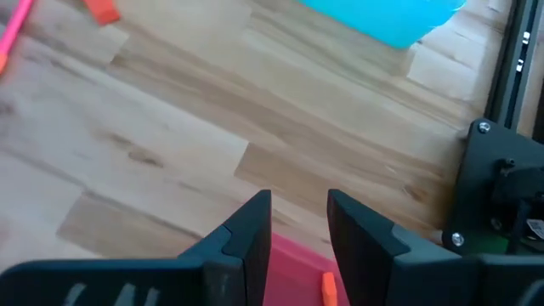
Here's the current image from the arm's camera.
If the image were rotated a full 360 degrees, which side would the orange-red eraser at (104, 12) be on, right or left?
left
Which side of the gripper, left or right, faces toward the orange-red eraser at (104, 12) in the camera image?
left
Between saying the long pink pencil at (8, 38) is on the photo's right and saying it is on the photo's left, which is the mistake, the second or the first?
the first
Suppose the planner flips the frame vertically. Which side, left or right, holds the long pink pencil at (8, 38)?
left
